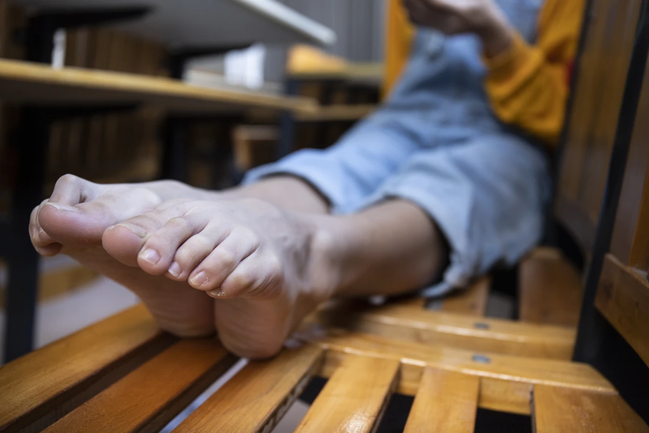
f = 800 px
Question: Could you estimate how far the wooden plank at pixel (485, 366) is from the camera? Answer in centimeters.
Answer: 82 centimeters

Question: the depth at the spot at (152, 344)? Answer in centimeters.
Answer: 82 centimeters

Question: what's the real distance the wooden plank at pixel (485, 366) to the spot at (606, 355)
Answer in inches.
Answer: 5 inches

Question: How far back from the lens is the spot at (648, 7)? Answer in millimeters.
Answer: 788 millimeters

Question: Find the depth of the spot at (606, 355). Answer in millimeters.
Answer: 812 millimeters

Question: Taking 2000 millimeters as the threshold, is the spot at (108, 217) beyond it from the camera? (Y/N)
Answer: N

